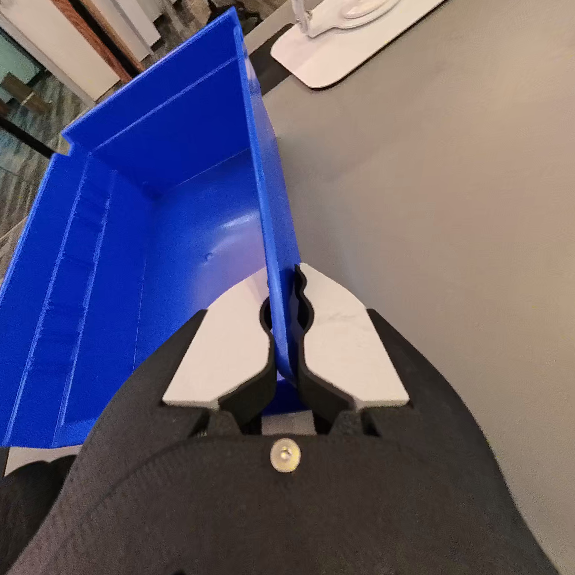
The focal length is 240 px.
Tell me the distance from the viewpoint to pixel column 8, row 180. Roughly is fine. About 3.20 metres
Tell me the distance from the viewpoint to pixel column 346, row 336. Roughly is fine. About 0.08 metres
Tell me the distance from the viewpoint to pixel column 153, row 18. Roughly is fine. About 2.93 metres
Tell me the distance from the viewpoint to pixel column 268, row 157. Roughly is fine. About 0.15 metres
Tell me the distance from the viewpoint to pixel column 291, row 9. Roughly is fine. About 0.37 metres
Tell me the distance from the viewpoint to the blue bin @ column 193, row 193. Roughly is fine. About 0.30 metres
